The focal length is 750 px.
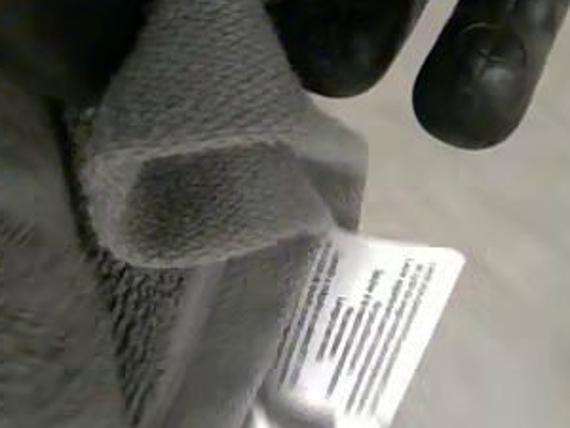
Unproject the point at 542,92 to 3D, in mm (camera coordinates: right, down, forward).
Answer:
(190, -90, 559)

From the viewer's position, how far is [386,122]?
1.991 feet

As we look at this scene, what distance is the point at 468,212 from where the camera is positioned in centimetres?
58.2

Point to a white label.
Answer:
(371, 316)

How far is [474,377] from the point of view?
0.581m

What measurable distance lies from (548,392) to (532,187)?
0.148m

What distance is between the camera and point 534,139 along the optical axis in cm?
56.1

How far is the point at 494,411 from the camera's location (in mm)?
575

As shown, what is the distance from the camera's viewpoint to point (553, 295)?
1.829 ft

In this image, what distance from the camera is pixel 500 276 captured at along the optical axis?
57.3 cm

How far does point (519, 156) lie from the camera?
566 millimetres

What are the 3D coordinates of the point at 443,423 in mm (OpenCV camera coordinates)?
(119, 157, 590)
